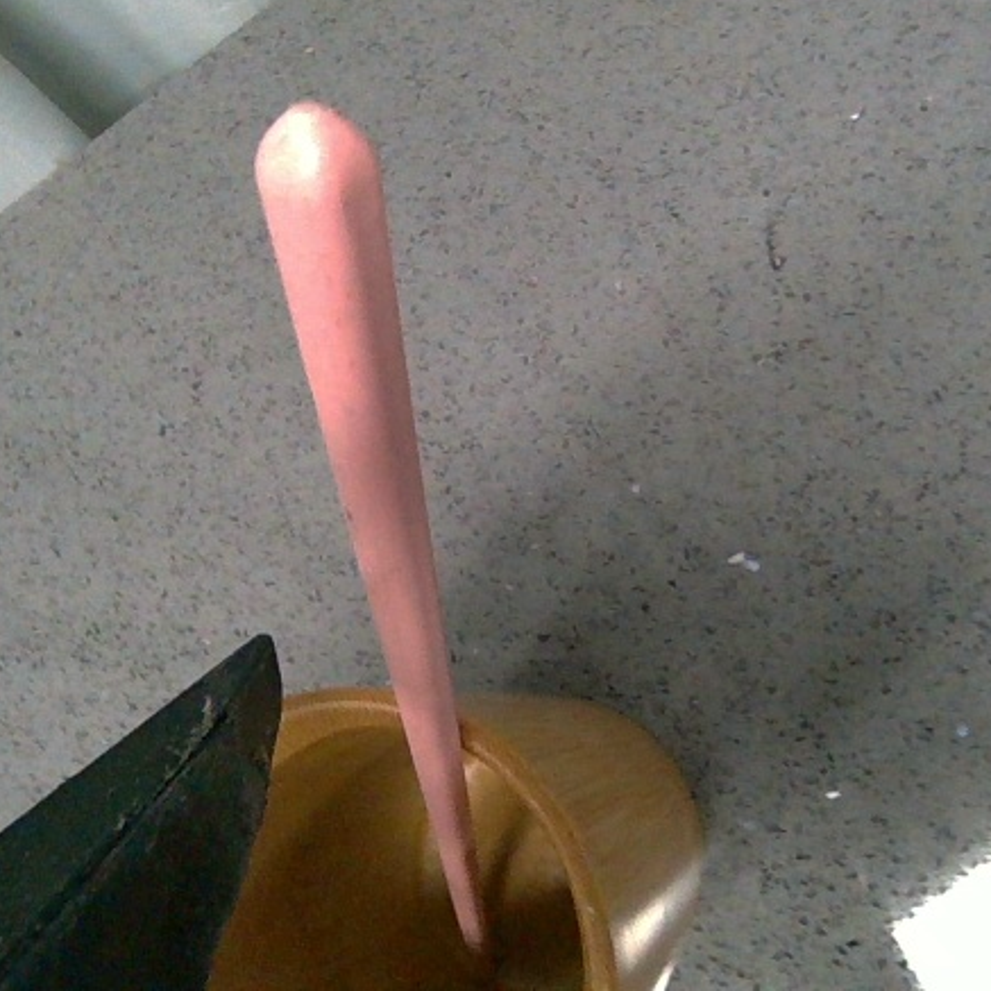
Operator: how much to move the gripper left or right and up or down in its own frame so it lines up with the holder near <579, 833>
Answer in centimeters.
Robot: Shift 0.5 centimeters to the left and 3.8 centimeters down.
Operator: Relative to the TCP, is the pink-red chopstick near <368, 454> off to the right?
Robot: no
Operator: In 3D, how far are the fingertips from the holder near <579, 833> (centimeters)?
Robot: Looks like 3.9 centimeters.
